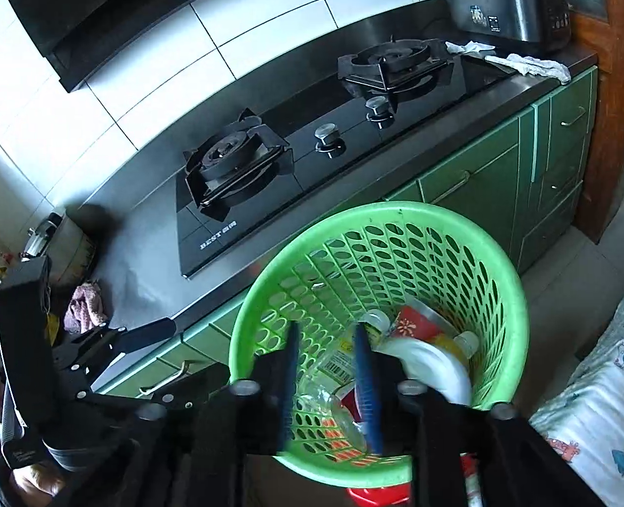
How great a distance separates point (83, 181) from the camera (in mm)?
669

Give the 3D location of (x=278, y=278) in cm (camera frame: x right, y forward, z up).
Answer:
(-3.6, 32.8, -2.7)

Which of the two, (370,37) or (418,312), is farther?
(370,37)

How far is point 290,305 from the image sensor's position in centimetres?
34.5

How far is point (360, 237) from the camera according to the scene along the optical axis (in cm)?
34.3

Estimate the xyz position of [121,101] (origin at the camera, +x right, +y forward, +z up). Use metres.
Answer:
(-0.493, 0.601, 0.389)

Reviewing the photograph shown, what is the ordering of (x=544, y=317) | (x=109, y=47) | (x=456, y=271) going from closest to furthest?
(x=456, y=271)
(x=109, y=47)
(x=544, y=317)

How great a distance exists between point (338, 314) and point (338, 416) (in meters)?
0.171

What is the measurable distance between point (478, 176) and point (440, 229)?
28.6 cm

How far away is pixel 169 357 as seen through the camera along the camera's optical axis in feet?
1.465

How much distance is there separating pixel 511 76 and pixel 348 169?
410mm

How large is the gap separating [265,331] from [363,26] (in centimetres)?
85.4

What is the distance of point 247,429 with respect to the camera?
68 millimetres

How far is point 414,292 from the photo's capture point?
1.278ft

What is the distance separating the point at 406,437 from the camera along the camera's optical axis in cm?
6.5

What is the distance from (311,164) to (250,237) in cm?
15.8

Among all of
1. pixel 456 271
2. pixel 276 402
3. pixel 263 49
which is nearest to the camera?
pixel 276 402

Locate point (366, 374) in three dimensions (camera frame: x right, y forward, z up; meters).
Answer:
(0.016, 0.086, -0.037)

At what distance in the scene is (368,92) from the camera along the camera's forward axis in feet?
1.895

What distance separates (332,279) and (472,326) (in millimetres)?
180

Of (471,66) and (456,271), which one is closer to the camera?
(456,271)

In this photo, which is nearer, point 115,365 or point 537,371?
point 115,365

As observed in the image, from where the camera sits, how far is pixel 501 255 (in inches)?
8.61
